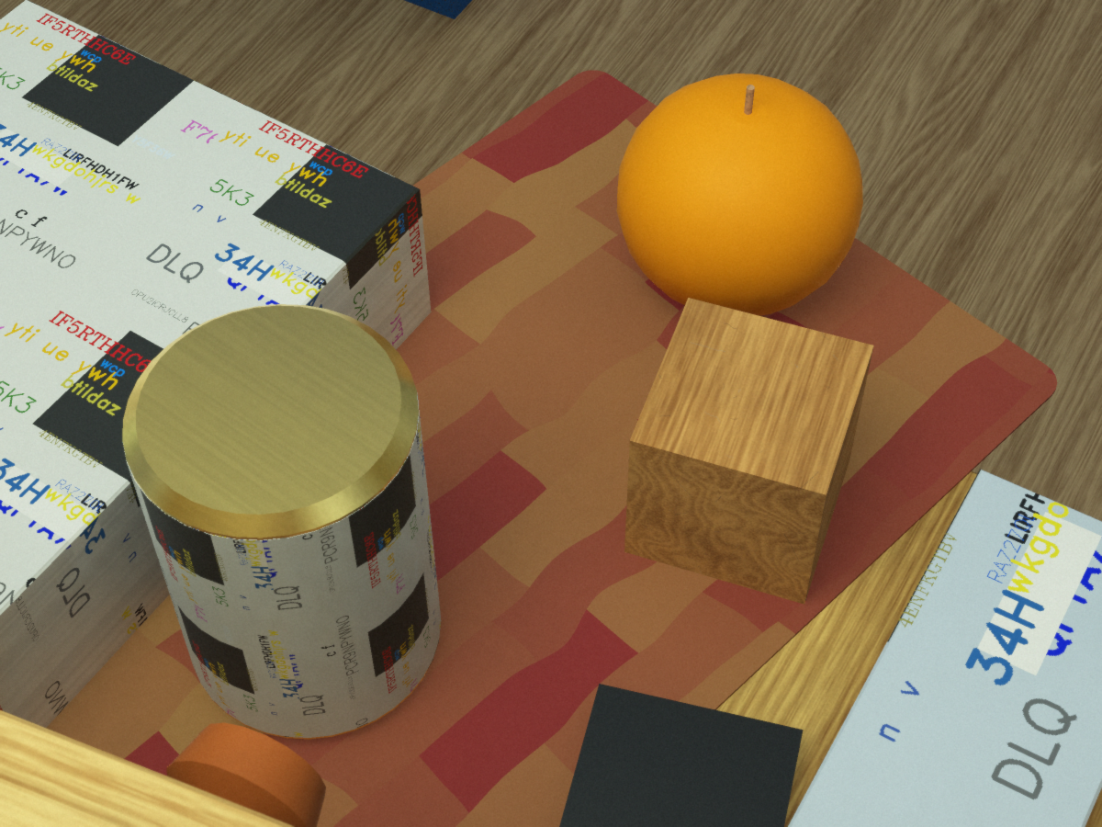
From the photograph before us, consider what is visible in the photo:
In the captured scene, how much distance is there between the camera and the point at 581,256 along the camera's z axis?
2.055 ft

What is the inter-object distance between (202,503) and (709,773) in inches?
6.44

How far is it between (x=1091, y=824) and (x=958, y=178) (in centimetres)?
119.5

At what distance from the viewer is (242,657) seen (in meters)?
0.48

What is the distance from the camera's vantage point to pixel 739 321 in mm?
533

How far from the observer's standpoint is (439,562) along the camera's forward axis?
0.55 metres

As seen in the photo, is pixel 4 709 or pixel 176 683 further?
pixel 176 683

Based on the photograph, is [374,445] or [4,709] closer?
[374,445]

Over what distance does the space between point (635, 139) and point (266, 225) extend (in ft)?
0.40

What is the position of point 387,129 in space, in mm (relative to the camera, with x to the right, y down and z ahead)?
(-152, -264, 1669)

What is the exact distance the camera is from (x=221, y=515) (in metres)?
0.43

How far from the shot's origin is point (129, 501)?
499 mm

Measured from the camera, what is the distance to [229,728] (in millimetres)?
302

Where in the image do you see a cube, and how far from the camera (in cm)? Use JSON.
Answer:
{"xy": [744, 448], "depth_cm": 50.4}

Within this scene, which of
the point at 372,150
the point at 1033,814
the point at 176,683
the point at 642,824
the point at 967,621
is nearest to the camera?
the point at 1033,814

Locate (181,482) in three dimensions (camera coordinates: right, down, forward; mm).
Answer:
(-89, 17, 433)

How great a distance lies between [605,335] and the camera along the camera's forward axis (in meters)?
0.60

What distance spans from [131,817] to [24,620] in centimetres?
24.8
